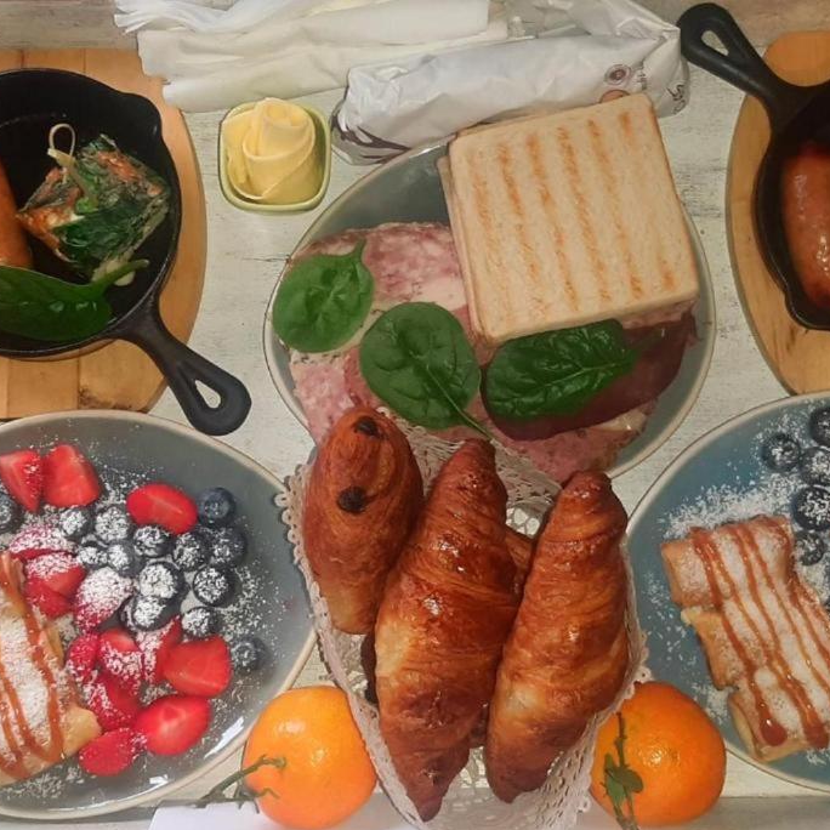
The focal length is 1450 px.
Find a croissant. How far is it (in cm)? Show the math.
Pixel: (447, 627)
Endpoints: (420, 813), (476, 441)
Size in pixels = sqrt((476 - 420)^2 + (813 - 441)^2) = 376 px
Real size: about 16.1 cm
Distance from the camera = focal length * real size / size in pixels = 1450 * 16.1 / 376 = 62.1 cm
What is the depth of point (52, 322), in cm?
69.4
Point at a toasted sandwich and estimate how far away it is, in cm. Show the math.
Pixel: (568, 221)
Endpoints: (447, 204), (689, 239)
Size in pixels = sqrt((689 - 447)^2 + (239 - 204)^2) = 245 px
Real size: about 12.3 cm
Distance from the camera = focal length * real size / size in pixels = 1450 * 12.3 / 245 = 72.8 cm
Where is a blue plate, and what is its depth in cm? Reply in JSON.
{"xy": [114, 456], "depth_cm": 73.6}
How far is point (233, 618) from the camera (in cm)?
72.7
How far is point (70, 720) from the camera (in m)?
0.705
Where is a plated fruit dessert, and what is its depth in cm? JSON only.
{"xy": [75, 619], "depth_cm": 72.4}
